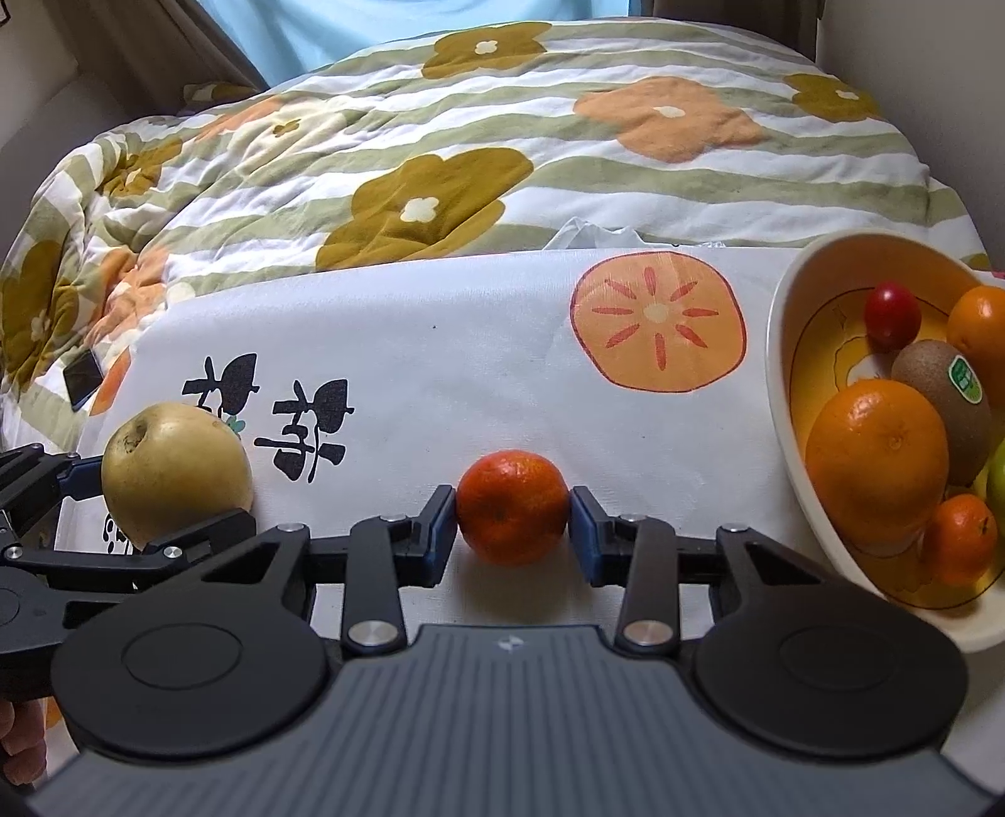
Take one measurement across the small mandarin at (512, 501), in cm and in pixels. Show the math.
Physical size ≈ 3.5 cm
Opposite edges: (510, 450), (516, 566)
Size in pixels = √((516 − 510)² + (566 − 450)²) = 116 px
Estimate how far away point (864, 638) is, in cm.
4.6
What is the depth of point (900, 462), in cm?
10.7
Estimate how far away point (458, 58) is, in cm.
80.7
